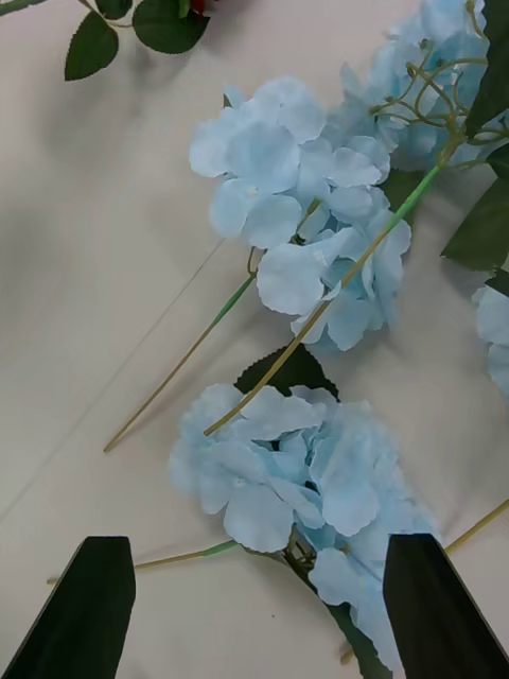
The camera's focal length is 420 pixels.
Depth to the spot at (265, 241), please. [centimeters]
Estimated at 22.1 cm.
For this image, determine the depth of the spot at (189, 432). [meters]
Looks like 0.251 m.
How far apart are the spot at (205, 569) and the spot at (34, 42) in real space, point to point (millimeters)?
Around 520 mm, point to point.
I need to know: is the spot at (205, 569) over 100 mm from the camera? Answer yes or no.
Yes.
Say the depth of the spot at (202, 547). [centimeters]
Estimated at 29.8 cm.
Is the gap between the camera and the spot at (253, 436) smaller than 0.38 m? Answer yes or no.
Yes.
